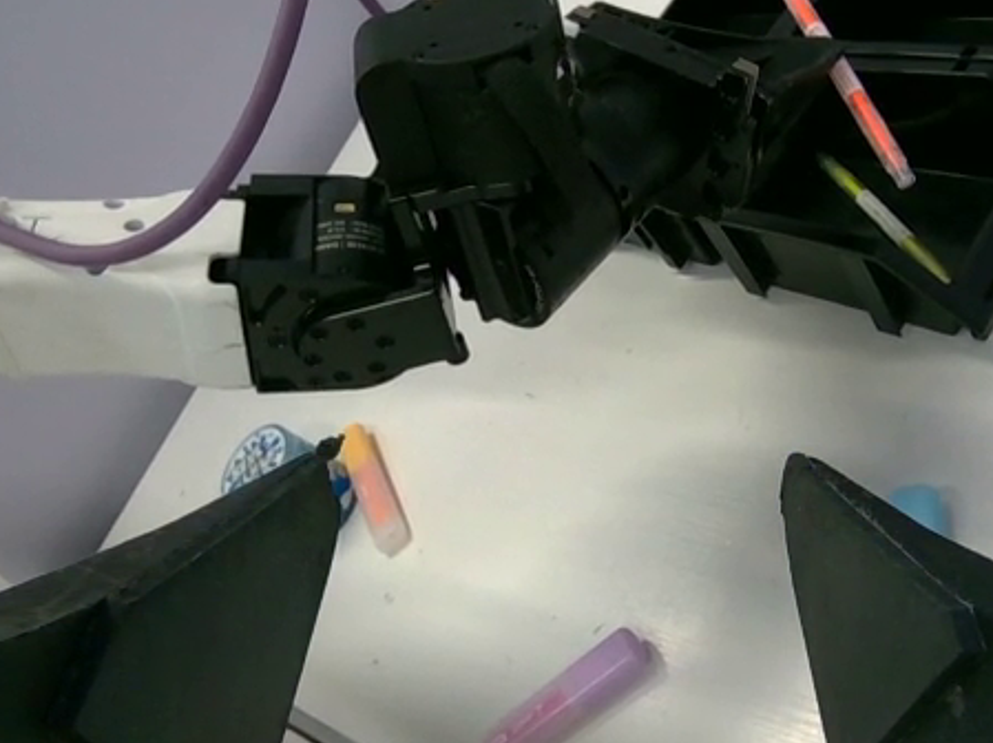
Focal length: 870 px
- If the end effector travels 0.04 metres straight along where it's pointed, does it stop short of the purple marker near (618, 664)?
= yes
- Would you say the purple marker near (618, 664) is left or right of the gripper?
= right
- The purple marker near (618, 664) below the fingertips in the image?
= yes
